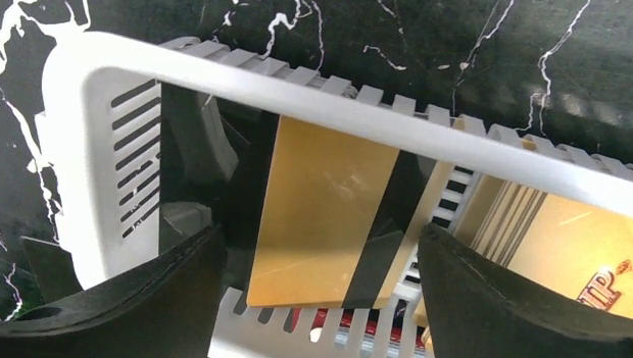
### closest to cam between pixel (234, 246) and pixel (181, 259)?
pixel (181, 259)

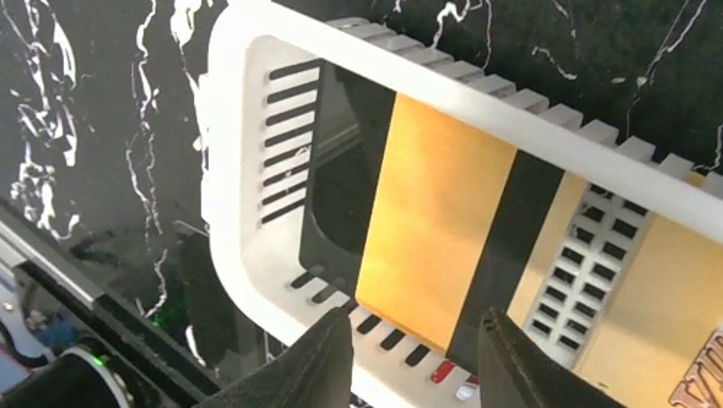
### closest to cam between pixel (709, 36) and pixel (315, 352)?
pixel (315, 352)

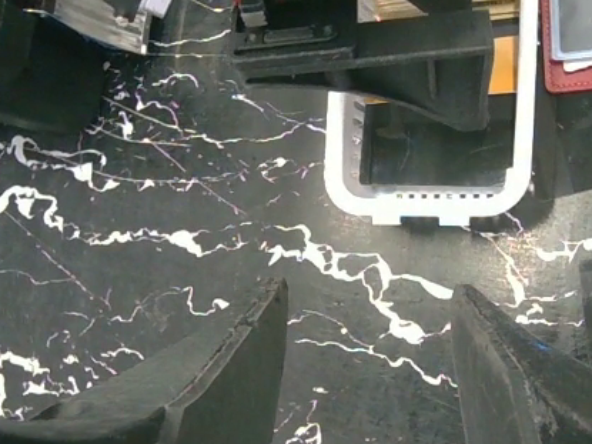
### closest to cam between pixel (7, 77) and pixel (74, 314)?
pixel (7, 77)

